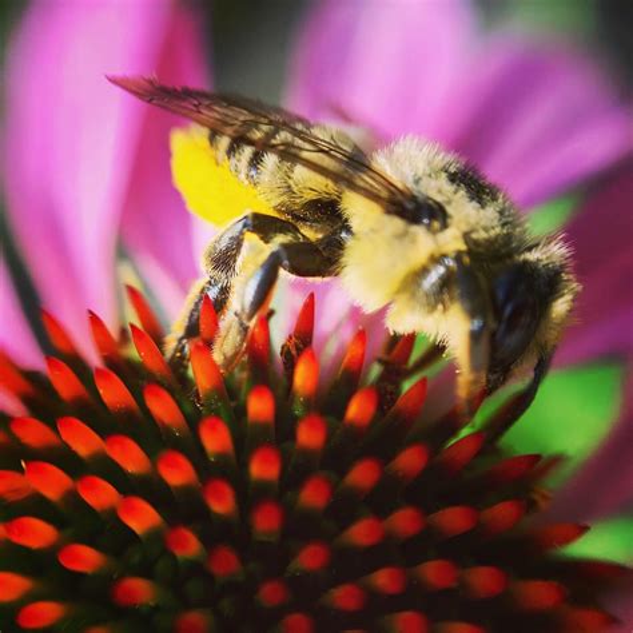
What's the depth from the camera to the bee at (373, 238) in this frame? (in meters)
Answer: It's 0.045 m away.
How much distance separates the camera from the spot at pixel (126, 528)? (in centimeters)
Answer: It's 4.9 cm away.
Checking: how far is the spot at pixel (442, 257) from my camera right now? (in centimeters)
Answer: About 4.4 cm from the camera.
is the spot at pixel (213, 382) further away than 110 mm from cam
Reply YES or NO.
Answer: NO
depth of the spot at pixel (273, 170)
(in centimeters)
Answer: Somewhere near 4.7 cm.
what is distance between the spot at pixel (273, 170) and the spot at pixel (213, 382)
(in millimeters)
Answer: The distance is about 7 mm.
